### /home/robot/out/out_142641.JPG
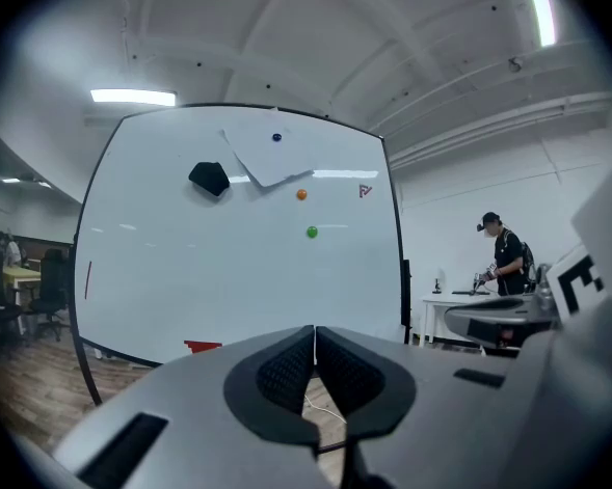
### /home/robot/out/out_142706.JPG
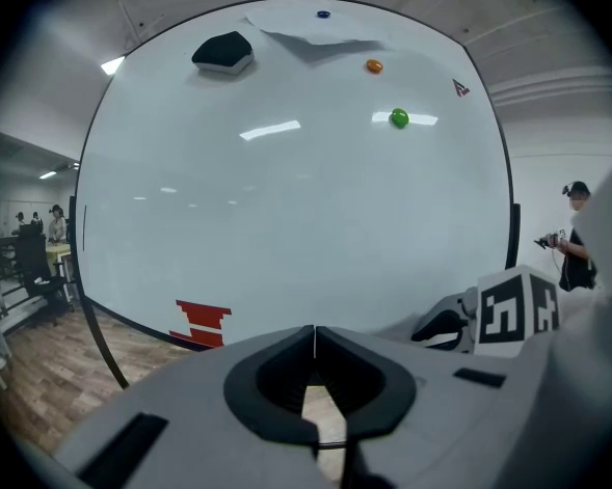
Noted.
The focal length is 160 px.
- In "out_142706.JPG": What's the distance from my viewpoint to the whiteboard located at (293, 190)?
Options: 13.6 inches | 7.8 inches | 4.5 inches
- 7.8 inches
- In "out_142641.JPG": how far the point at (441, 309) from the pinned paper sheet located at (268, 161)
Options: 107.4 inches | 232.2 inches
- 107.4 inches
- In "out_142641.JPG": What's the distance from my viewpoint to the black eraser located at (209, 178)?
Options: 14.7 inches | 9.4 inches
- 14.7 inches
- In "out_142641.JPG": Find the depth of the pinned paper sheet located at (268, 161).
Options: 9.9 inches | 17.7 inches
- 17.7 inches
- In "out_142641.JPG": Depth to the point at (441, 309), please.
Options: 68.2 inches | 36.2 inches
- 68.2 inches
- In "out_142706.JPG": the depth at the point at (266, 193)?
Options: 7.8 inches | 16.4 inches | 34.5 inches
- 7.8 inches
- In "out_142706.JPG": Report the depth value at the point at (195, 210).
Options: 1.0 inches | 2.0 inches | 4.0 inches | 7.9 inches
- 7.9 inches
